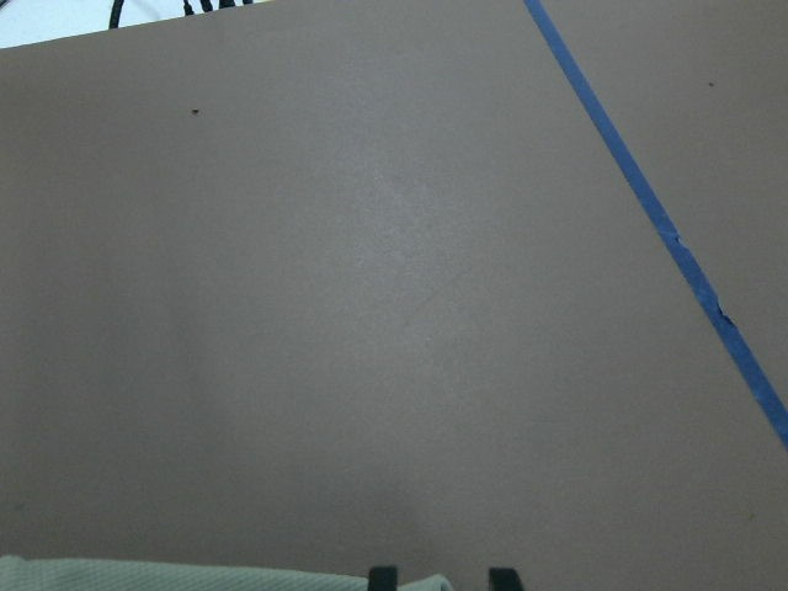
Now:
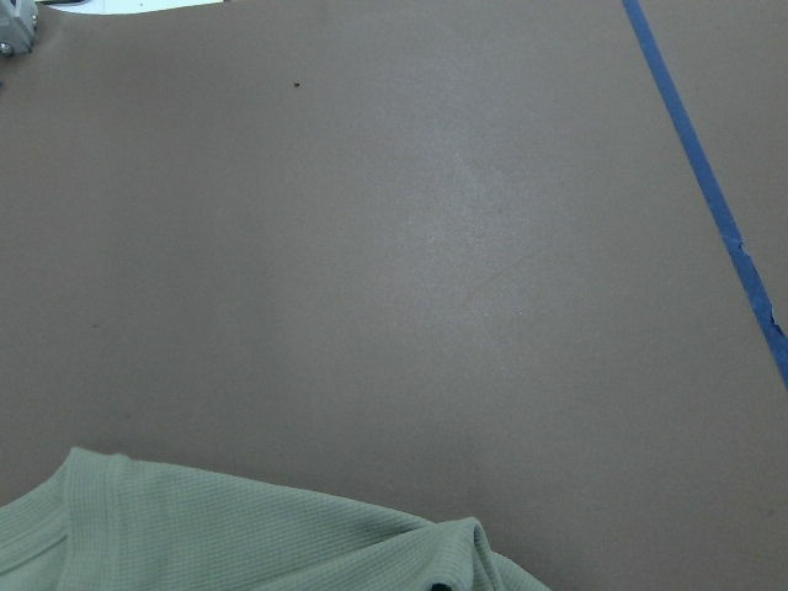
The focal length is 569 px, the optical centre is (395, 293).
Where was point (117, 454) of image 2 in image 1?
[6, 557]
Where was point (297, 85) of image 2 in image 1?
[195, 112]
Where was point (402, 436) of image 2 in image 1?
[347, 487]
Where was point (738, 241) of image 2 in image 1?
[674, 235]
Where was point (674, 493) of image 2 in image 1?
[649, 509]
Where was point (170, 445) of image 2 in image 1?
[72, 536]
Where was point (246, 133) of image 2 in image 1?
[142, 167]
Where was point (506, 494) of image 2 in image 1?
[472, 537]
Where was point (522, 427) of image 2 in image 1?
[480, 459]
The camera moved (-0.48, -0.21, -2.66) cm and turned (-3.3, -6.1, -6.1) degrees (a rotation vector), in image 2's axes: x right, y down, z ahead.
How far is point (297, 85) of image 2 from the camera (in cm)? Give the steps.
Same point in image 1: (195, 112)
Lens distortion: small
Without the rotation = (195, 112) rotated by (3.3, 6.1, 6.1) degrees = (279, 64)
Shift in y = 64 − 85 = -21 px
Pixels from centre = 64 − 293 = -229 px
Depth = (focal length × move down − pixels from centre × move ahead) / shift = (569 × (-0.21) − (-229) × (-2.66)) / (-21) = (-119.49 − 609.14) / (-21) = -728.63 / (-21) = 34.7 cm
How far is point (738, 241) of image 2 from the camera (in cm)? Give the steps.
Same point in image 1: (674, 235)
Lens distortion: small
Without the rotation = (674, 235) rotated by (3.3, 6.1, 6.1) degrees = (762, 233)
Shift in x = 762 − 738 = 24 px
Pixels from centre = 762 − 395 = 367 px
Depth = (focal length × move right − pixels from centre × move ahead) / shift = (569 × (-0.48) − 367 × (-2.66)) / 24 = (-273.12 − (-976.22)) / 24 = 703.1 / 24 = 29.3 cm
